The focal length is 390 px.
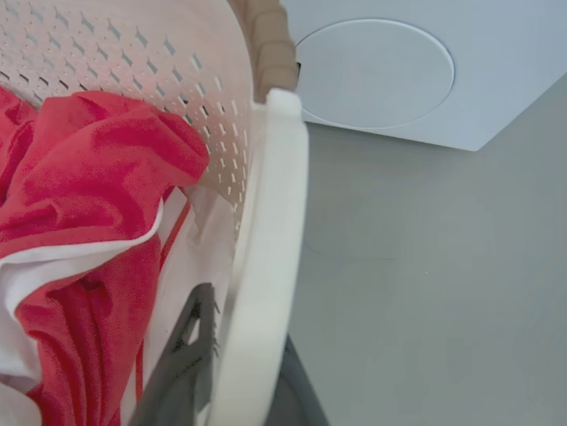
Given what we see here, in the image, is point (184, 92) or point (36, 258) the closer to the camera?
point (36, 258)

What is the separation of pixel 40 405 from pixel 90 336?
0.032 meters

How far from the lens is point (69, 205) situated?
13.7 cm

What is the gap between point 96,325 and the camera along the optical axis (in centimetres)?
14.2

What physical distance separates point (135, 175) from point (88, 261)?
0.039m

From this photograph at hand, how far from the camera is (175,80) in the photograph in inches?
6.54

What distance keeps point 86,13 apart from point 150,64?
0.032 metres

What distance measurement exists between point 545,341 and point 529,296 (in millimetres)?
38

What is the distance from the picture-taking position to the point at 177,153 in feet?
0.535

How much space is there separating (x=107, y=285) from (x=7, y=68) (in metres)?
0.132

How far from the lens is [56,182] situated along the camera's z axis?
139 millimetres

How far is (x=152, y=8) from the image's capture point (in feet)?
0.486

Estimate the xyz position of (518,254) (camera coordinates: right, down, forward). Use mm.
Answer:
(190, 36, 342)

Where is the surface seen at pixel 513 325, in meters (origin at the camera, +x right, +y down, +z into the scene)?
(0.185, 0.092, 0.332)

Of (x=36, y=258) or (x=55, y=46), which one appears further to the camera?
(x=55, y=46)

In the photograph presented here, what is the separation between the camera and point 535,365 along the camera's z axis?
0.329m

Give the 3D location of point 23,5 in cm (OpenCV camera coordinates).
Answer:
(-11.3, -9.1, 16.0)

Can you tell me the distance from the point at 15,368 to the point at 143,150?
3.79 inches

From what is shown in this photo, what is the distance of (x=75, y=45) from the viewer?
17.1 cm

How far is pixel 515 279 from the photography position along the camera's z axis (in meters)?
0.338
